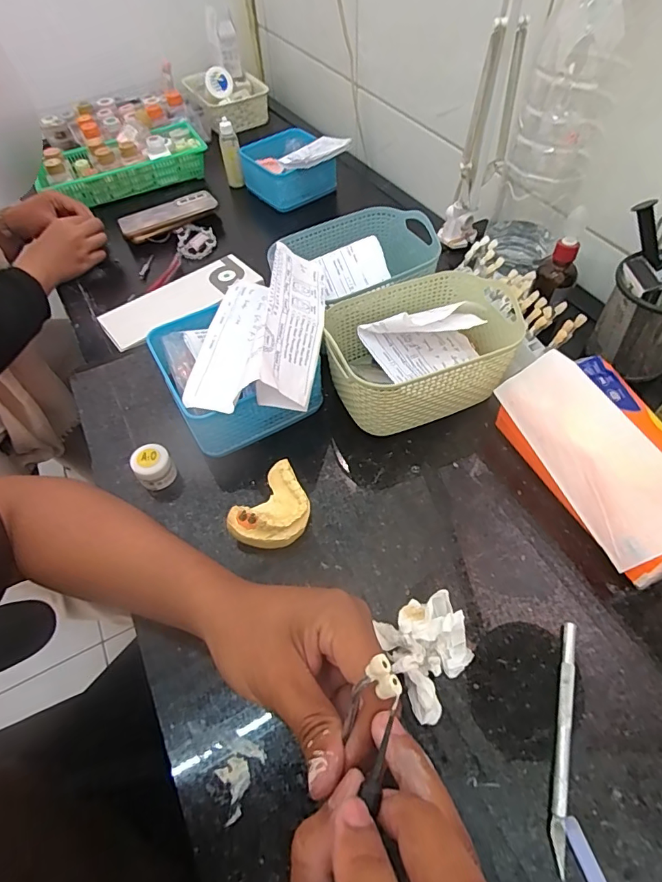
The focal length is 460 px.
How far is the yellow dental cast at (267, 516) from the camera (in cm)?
38.3
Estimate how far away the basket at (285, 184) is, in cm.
82.2
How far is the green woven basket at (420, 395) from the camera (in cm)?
44.5
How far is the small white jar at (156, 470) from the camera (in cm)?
41.4
